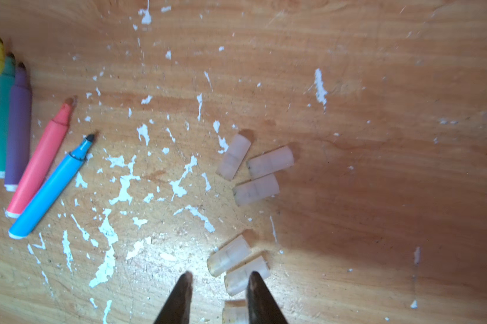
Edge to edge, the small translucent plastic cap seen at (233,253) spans 0.016 meters.
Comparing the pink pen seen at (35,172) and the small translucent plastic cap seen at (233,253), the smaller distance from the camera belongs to the small translucent plastic cap.
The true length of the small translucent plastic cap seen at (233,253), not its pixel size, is 0.037 meters.
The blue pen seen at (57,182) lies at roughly 0.187 meters from the camera.
